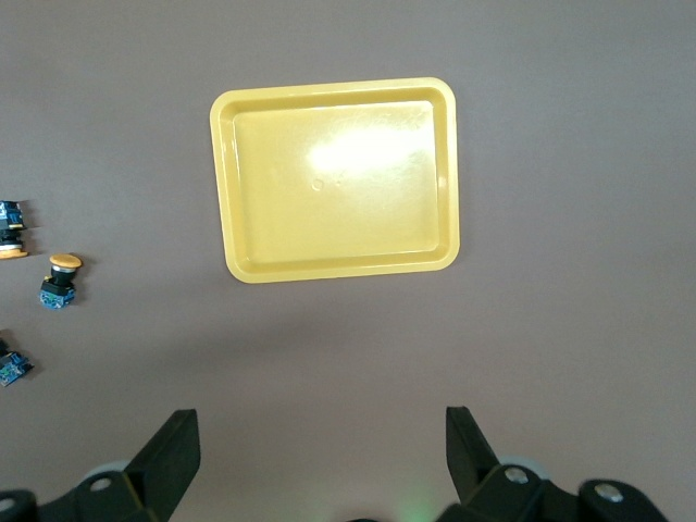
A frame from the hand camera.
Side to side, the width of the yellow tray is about 33 cm.
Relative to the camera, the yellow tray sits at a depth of 61 cm.
